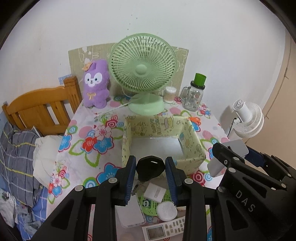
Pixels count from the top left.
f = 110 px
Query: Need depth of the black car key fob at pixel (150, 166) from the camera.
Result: around 4 inches
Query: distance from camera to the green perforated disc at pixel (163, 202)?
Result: around 9 inches
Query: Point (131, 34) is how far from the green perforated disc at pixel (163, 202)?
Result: around 24 inches
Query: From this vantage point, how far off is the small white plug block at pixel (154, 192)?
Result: around 10 inches
